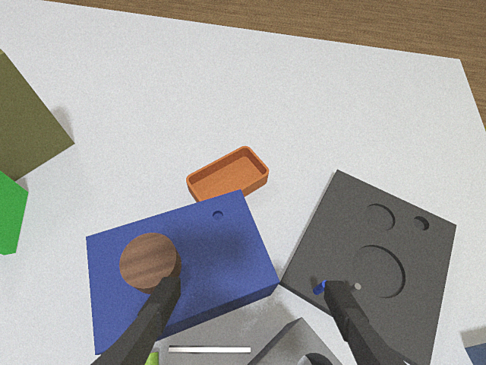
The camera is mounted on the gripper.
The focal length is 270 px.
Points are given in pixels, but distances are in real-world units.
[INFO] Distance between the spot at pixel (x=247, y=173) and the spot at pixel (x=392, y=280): 19.1 centimeters
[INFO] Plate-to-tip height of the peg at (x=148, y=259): 2.4 centimeters
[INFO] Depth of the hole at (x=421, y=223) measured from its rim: 0.8 centimeters
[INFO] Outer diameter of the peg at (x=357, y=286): 0.5 centimeters
